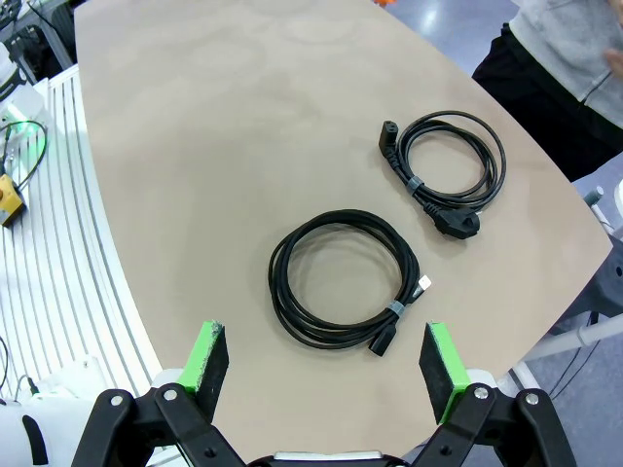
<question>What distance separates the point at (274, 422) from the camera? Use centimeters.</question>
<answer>30.9</answer>
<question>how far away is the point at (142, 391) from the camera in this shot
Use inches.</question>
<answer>17.5</answer>
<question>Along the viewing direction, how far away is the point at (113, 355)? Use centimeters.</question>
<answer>46.3</answer>
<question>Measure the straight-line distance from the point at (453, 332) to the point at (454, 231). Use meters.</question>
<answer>0.111</answer>
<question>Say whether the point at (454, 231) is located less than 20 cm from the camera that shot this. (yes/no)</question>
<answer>No</answer>
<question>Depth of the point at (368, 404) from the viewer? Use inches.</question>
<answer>12.5</answer>
